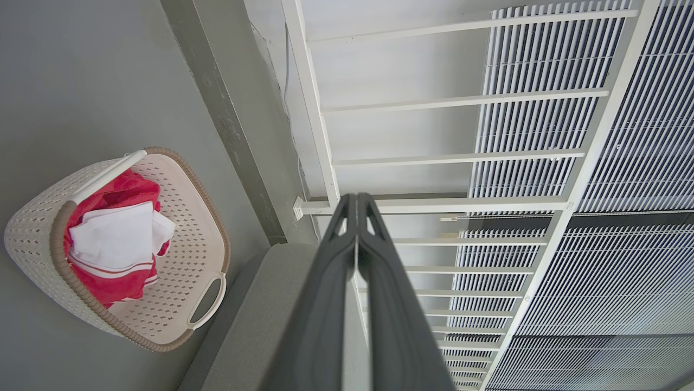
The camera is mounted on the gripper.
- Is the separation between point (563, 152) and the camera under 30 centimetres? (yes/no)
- No.
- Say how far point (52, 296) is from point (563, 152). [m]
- 1.17 metres.
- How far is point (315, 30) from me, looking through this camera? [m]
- 0.81 metres.
